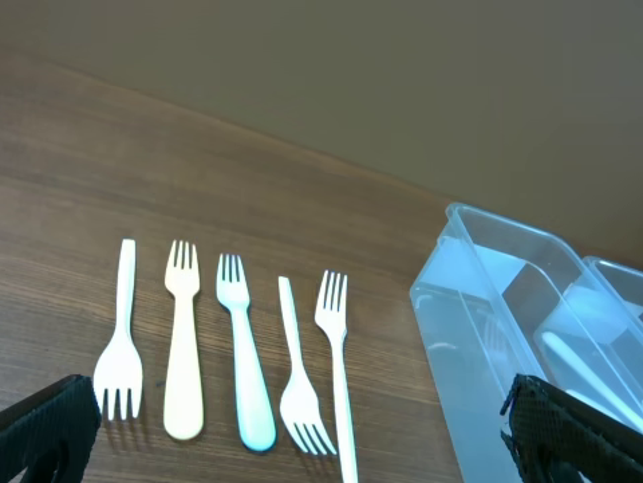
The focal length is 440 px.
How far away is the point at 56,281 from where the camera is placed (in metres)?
0.287

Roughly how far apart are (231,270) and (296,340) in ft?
0.266

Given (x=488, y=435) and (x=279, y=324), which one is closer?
(x=488, y=435)

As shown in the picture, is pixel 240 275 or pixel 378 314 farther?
pixel 378 314

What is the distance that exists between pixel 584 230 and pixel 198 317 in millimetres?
649

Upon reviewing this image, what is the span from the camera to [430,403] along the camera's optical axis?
0.329m

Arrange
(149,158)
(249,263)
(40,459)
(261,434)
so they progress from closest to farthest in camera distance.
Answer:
1. (40,459)
2. (261,434)
3. (249,263)
4. (149,158)

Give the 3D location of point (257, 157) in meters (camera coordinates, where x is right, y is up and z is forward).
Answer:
(-0.079, 0.103, 0.532)

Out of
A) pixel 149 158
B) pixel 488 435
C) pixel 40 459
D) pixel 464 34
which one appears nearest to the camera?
pixel 40 459

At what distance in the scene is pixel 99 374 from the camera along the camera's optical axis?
245 mm

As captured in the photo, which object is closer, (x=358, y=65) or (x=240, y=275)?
(x=240, y=275)

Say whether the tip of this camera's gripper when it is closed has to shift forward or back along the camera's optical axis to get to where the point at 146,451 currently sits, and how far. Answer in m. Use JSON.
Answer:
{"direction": "forward", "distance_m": 0.131}

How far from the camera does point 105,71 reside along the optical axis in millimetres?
535

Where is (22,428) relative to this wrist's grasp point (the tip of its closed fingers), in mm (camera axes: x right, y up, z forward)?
(-46, 3, -25)

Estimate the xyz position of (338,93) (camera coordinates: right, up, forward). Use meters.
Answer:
(0.021, 0.191, 0.563)

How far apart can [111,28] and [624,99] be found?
65.5cm

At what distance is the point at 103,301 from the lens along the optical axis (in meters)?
0.290

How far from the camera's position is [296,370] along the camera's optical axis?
301 mm

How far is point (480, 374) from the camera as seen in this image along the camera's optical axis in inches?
11.69

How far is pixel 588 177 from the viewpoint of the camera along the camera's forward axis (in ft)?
2.125

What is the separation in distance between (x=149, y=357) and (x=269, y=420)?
8.5 cm

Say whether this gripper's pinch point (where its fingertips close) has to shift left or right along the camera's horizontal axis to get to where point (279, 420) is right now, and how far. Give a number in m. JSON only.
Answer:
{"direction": "left", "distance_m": 0.022}

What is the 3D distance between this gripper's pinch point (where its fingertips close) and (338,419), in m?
0.209

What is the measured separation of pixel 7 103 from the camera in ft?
1.390

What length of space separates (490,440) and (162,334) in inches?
8.71

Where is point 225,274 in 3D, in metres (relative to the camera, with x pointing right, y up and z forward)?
(-0.078, -0.027, 0.350)

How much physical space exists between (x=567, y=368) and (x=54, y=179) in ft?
1.558
